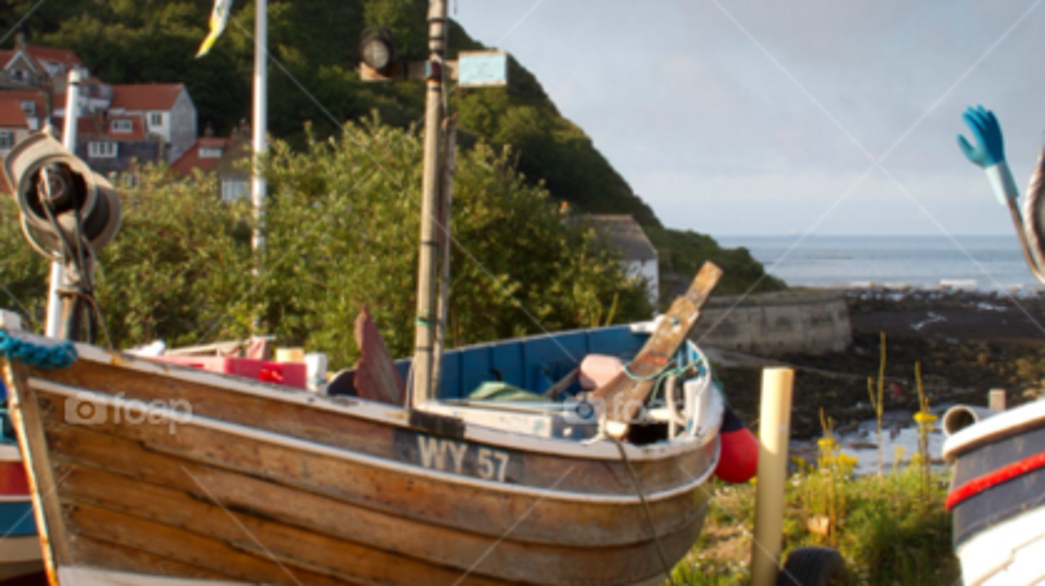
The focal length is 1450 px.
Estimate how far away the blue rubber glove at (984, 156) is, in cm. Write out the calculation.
Edges: (984, 107), (1013, 215)
Real span ≈ 39.0 cm
Apparent span = √((1013 - 984)² + (215 - 107)²) = 112 px
Depth = focal length × real span / apparent span = 1450 × 39.0 / 112 = 504.9 cm
